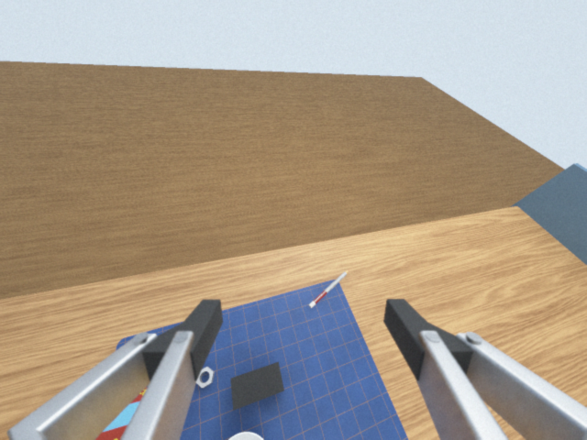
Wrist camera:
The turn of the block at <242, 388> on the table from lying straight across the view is 16°.
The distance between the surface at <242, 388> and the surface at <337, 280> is 11.0 in.
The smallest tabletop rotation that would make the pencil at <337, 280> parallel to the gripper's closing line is 41°.
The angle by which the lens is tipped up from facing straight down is 38°.
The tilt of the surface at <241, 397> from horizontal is 0°.
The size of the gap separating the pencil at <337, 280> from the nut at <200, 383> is 8.4 in.
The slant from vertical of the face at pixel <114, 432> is 77°.
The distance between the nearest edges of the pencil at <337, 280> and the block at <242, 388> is 4.8 in.
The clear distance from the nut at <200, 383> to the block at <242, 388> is 1.4 in.
